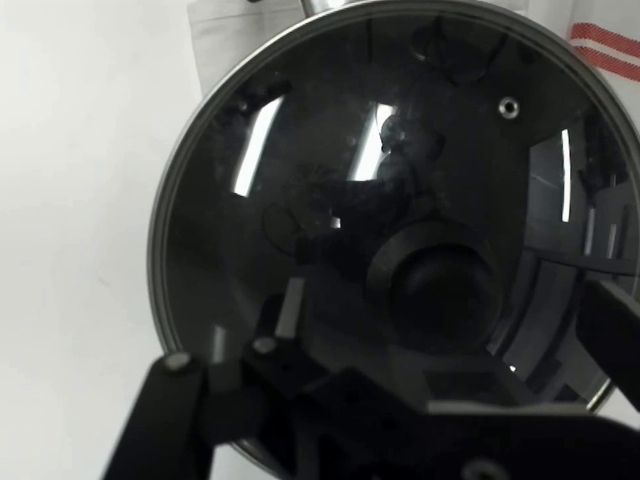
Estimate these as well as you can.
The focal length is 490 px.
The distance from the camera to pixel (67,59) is 12.8in.
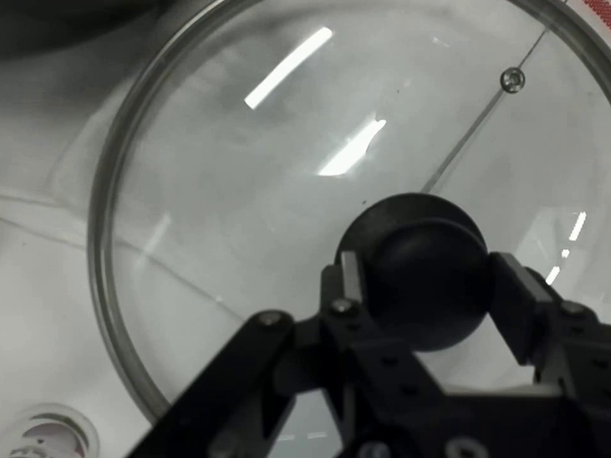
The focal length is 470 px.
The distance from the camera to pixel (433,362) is 10.0in.
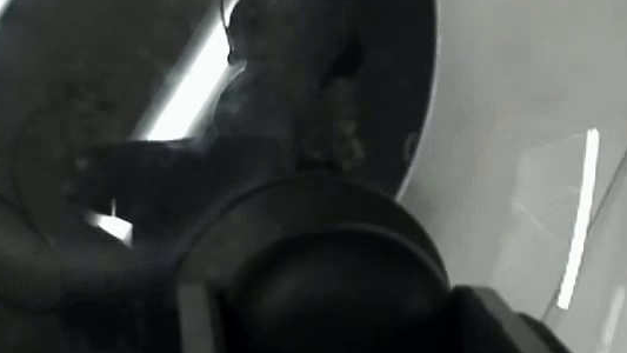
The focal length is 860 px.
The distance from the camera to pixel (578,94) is 17.4in.
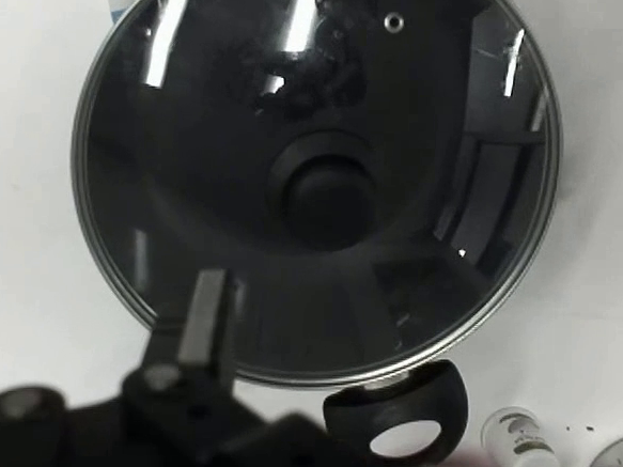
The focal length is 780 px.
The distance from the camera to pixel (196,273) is 16.7in.
